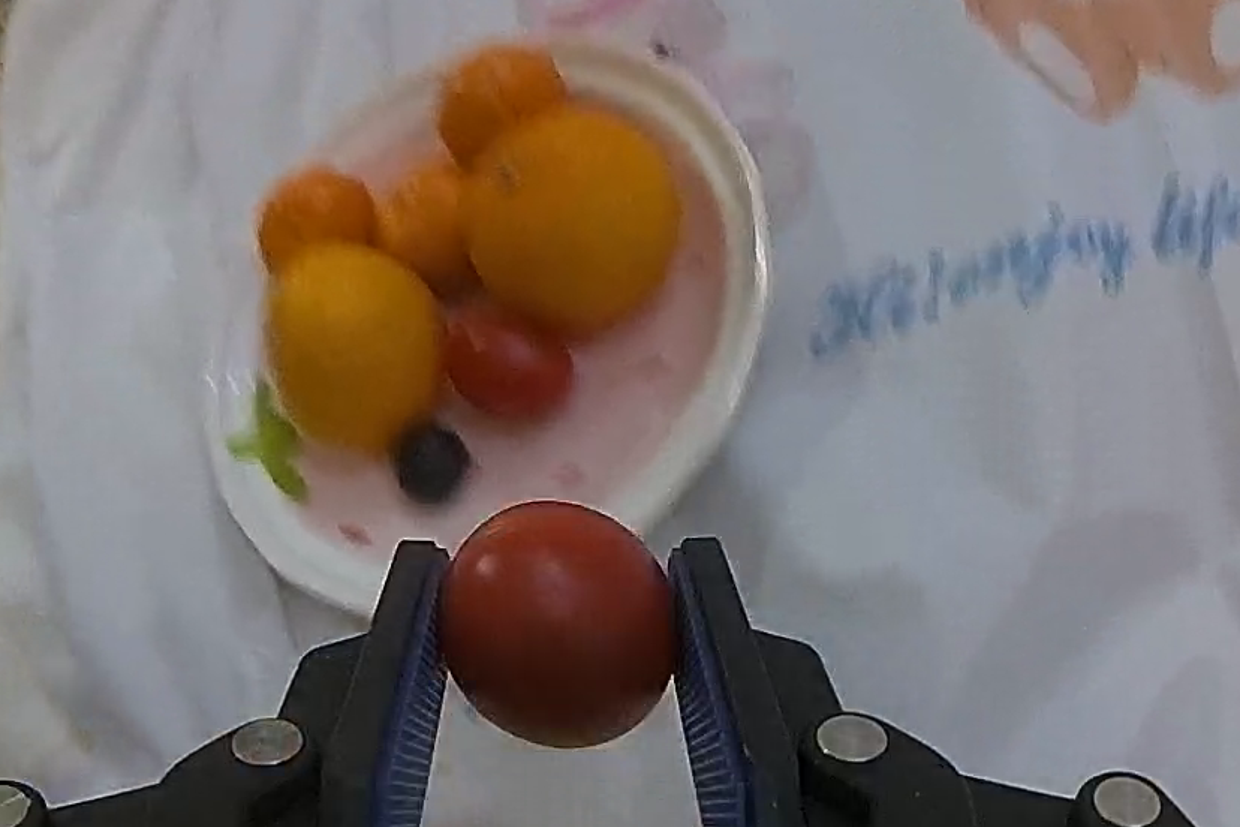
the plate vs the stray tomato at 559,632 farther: the plate
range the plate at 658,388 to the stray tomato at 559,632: 16.6 centimeters
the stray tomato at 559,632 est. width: 2.8 centimeters
